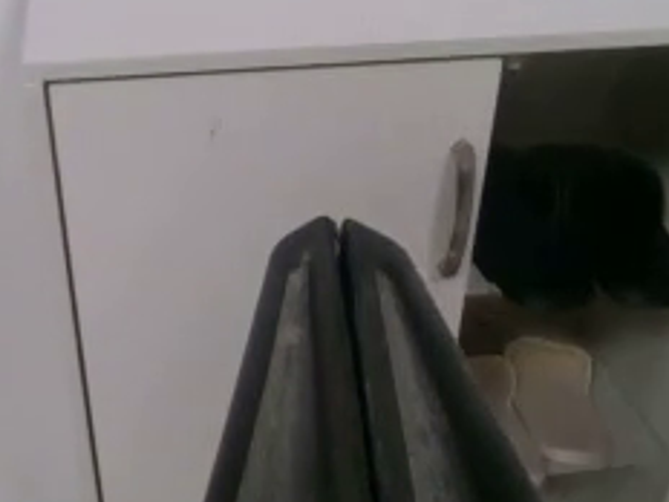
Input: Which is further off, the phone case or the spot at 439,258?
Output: no phone case visible
Input: At which pixel can you see the beige slippers, and how far away, in cm?
Output: 555,402, 89.7 cm
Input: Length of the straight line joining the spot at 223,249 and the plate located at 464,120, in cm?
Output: no plate in view
